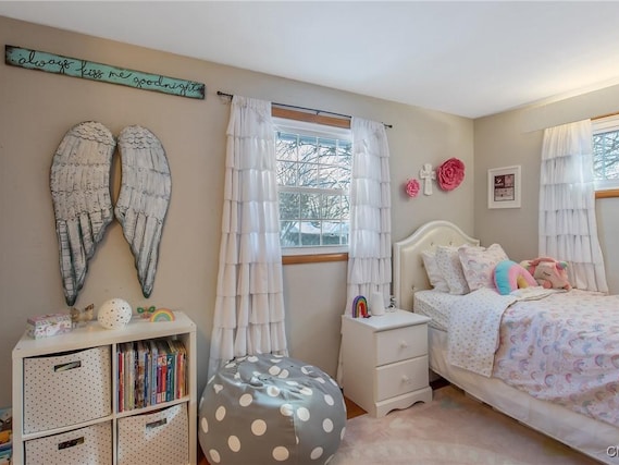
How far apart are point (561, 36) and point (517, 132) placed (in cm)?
130

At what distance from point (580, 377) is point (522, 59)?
1881mm

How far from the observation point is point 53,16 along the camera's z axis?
1.66m

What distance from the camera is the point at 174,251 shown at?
2029 millimetres

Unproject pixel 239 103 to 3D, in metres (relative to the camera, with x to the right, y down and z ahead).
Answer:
(-0.46, -0.84, 2.18)

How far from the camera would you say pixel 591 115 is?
2.62 meters

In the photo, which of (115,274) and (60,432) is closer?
(60,432)

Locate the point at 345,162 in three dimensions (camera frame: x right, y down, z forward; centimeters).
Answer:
(29, -56, 272)

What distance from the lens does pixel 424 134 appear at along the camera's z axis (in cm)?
307

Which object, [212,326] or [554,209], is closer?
[212,326]

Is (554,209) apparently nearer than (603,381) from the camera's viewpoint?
No

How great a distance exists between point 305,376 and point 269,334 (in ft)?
1.39

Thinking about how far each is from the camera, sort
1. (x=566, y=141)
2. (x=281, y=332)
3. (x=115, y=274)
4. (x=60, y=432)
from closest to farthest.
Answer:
(x=60, y=432) → (x=115, y=274) → (x=281, y=332) → (x=566, y=141)

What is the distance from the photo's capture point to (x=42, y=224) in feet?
5.65

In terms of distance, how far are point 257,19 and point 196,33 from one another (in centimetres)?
38

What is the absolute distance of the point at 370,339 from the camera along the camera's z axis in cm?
225

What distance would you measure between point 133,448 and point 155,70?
2.05m

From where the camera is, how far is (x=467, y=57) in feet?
6.92

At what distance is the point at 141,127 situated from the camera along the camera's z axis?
6.30ft

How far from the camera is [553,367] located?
1.85 meters

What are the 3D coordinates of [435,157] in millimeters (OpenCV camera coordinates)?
(1180, -703, 3157)

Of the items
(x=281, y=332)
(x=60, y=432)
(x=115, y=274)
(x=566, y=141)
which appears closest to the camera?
(x=60, y=432)

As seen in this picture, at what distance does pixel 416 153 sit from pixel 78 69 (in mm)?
2536
